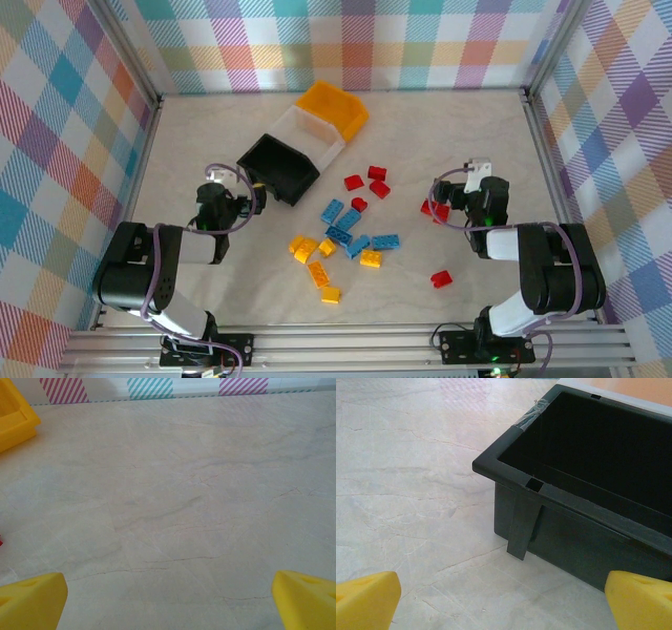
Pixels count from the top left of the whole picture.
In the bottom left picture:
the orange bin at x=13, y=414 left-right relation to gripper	left
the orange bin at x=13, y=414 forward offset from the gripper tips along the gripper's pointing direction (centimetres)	24.4
